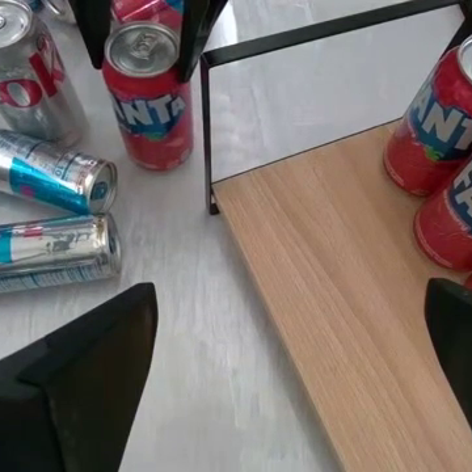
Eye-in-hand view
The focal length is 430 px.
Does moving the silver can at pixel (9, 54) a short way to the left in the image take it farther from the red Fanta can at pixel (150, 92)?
yes

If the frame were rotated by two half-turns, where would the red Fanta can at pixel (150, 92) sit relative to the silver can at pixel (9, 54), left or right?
right

